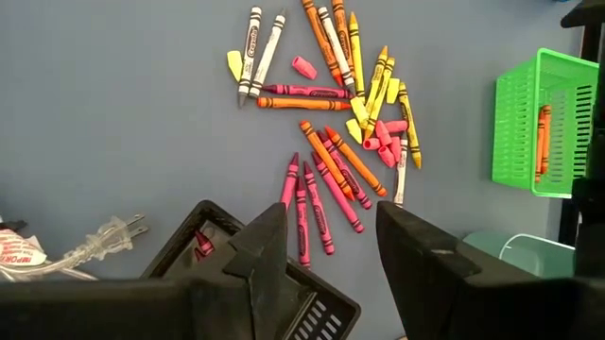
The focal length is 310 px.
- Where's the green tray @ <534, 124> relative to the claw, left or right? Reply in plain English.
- Confirmed: right.
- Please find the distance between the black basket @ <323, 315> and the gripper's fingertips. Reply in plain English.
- approx 7 in
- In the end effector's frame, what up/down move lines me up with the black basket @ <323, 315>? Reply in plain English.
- Move the gripper 6 in down.
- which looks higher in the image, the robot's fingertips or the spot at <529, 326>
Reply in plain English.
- The robot's fingertips are higher in the image.
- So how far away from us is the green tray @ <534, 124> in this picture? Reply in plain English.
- I'd say 12 in.
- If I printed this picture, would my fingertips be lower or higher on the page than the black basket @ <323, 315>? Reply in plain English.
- The fingertips are higher in the picture.
